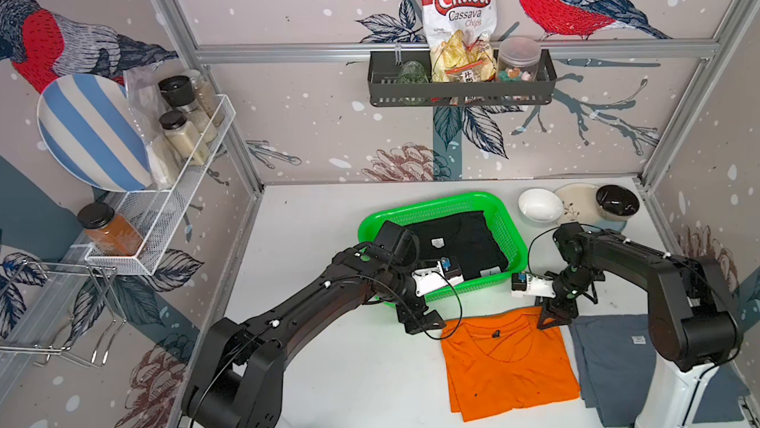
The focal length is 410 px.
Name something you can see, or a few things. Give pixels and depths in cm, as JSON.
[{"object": "red cassava chips bag", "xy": [462, 48], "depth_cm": 84.1}, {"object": "black bowl", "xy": [615, 202], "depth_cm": 113.0}, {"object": "white small bowl", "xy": [540, 205], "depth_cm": 113.0}, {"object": "clear plastic jar", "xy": [519, 55], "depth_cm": 83.9}, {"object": "green glass object", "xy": [413, 70], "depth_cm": 91.6}]
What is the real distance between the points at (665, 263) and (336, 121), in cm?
87.8
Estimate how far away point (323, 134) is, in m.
1.170
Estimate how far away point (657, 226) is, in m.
1.148
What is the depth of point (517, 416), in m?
0.814
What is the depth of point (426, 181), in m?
1.277
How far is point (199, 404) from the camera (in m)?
0.452
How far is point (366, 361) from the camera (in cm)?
89.4
